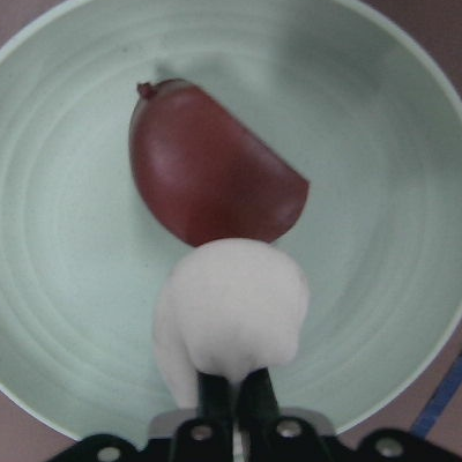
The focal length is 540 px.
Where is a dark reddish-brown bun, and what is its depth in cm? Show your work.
Location: (208, 165)
Opposite edges: (133, 113), (276, 239)
Apparent size = √((276 - 133)² + (239 - 113)²) = 191 px
True size ≈ 6.2 cm
Depth = focal length × true size / apparent size = 540 × 6.2 / 191 = 17.5 cm
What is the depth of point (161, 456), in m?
0.11
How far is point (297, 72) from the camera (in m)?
0.19
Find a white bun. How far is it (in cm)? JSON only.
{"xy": [231, 312], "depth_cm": 15.5}
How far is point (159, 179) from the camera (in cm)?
16.3
